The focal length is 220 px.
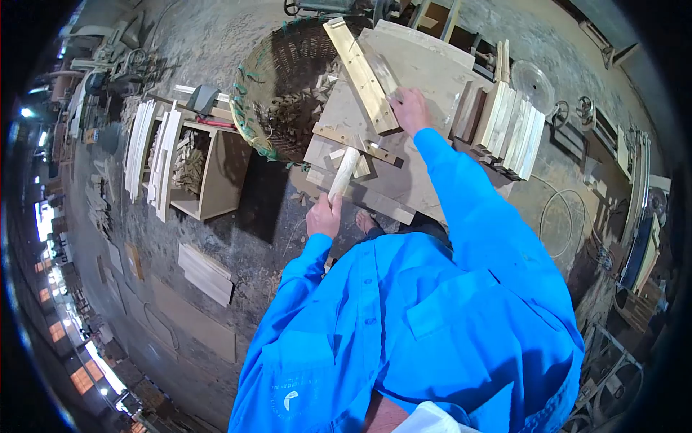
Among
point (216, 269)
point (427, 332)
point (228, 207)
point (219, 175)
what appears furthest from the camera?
point (216, 269)

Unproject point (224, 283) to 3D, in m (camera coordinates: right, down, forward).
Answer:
(-1.147, 0.610, 1.787)

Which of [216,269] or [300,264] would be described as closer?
[300,264]

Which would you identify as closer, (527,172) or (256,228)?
(527,172)

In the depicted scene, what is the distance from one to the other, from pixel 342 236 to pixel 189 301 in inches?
79.73

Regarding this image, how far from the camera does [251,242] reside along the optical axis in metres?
1.639

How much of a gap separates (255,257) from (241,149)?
855mm

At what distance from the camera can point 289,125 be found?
128.4 centimetres

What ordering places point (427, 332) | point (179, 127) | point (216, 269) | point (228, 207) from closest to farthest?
point (427, 332)
point (179, 127)
point (228, 207)
point (216, 269)

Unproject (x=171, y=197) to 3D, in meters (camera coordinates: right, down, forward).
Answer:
(-1.287, -0.151, 1.244)

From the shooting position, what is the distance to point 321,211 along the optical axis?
0.582 m

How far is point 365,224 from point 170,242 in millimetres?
2093

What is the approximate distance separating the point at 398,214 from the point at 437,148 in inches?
10.06

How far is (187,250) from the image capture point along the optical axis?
1816 mm

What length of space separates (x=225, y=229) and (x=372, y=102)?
160.4cm

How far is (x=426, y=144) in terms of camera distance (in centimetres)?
44.5

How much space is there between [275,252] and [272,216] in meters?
0.272

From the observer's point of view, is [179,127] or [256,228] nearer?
[179,127]

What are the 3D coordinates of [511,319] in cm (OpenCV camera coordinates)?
(16.5, 10.1, 16.1)

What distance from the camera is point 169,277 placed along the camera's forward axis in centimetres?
191.7

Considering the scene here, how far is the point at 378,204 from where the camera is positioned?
0.636m

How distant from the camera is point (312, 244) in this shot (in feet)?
1.828

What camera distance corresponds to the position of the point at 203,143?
131.3cm
